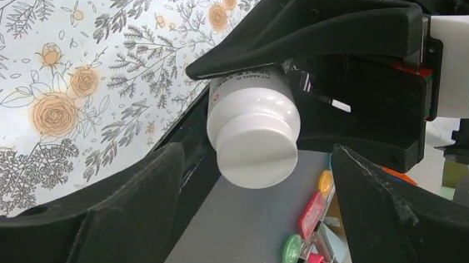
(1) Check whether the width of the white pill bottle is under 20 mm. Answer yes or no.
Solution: no
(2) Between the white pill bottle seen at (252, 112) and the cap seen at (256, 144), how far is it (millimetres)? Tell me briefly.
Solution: ~16 mm
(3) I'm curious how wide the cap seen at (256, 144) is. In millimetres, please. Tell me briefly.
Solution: Maybe 37 mm.
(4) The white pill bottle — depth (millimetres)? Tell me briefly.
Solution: Somewhere near 157 mm.
